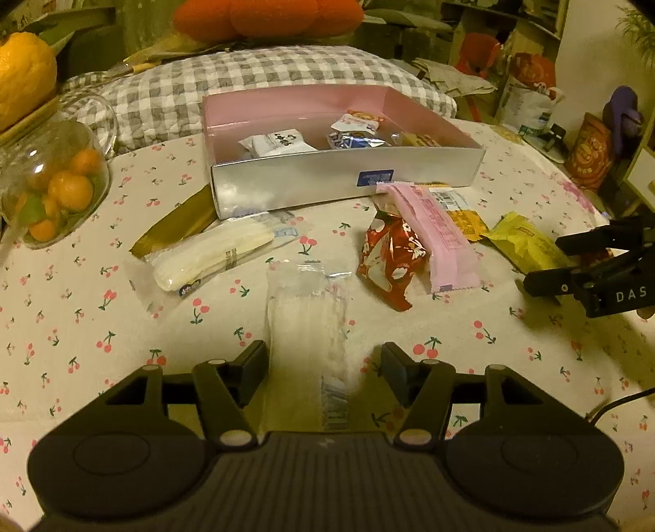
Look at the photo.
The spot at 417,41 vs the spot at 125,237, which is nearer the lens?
Between the spot at 417,41 and the spot at 125,237, the lens is nearest to the spot at 125,237.
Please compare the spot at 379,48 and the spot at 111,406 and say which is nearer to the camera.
Between the spot at 111,406 and the spot at 379,48, the nearer to the camera turns out to be the spot at 111,406.
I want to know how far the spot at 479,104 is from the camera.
The spot at 479,104 sits 152.6 cm from the camera.
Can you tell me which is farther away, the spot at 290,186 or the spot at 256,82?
Of the spot at 290,186 and the spot at 256,82, the camera is farther from the spot at 256,82.
